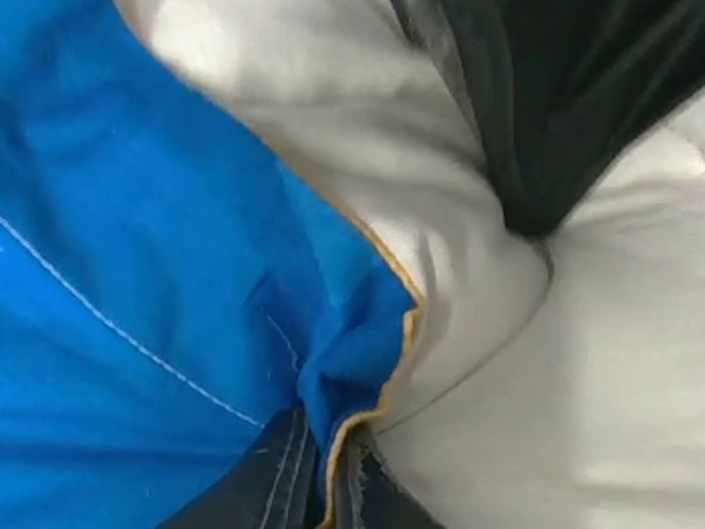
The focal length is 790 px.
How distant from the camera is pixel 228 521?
88mm

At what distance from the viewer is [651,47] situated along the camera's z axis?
132 millimetres

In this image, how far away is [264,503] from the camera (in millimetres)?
94

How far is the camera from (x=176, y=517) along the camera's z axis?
0.290 ft

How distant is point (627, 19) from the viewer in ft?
0.414

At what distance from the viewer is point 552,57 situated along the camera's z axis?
12.9 cm

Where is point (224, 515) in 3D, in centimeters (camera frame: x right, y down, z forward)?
(-1.5, 3.0, 9.0)

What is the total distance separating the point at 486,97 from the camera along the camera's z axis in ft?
0.449

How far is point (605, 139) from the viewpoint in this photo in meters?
0.148

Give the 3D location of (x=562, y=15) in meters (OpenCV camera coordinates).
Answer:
(0.032, -0.038, 0.123)

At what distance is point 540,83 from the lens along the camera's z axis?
0.132m
